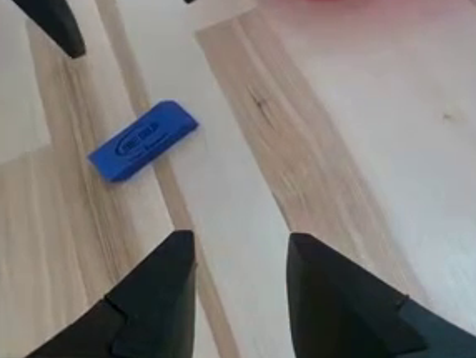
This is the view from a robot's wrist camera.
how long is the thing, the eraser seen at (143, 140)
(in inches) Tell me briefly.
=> The maximum extent of the eraser seen at (143, 140) is roughly 2.0 in.
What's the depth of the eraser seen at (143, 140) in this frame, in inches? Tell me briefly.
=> The estimated depth of the eraser seen at (143, 140) from the camera is 9.9 in.
